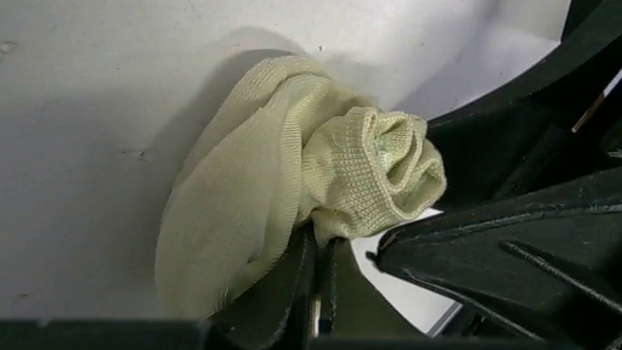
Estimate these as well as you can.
Q1. Tell me the distance from the viewpoint to the short cream fabric sock.
A1. 12.1 cm

Q2. Verify: TCP axis passes within 2 cm of the short cream fabric sock. Answer yes or no.
A2. no

